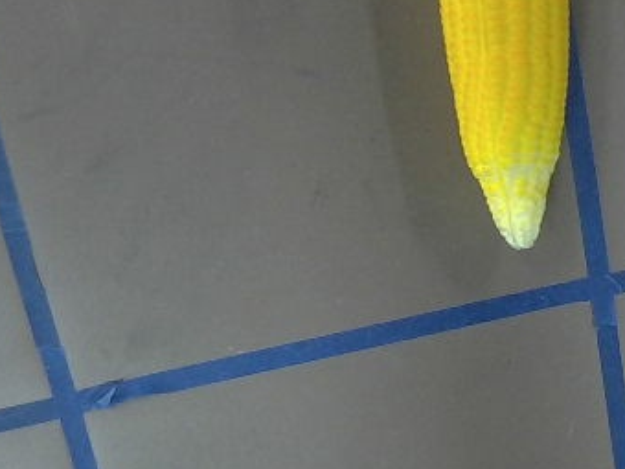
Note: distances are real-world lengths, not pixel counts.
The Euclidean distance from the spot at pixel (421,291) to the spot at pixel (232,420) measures 10.0cm.
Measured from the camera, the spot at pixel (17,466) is 36.9cm away.
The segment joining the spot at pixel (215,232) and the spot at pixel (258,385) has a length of 6.9cm.
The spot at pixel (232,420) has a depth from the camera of 37.0cm.
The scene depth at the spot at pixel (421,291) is 36.7cm.
